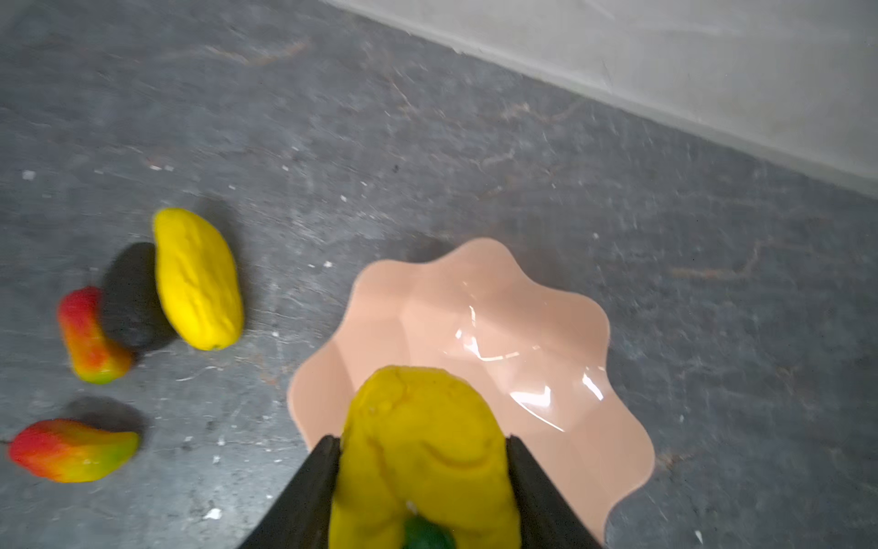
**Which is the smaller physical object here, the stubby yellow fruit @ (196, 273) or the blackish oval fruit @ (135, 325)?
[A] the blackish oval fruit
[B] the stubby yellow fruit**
[A]

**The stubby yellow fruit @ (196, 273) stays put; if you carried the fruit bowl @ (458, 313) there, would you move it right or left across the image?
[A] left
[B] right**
[A]

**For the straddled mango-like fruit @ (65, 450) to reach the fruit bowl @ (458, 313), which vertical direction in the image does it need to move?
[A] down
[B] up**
[B]

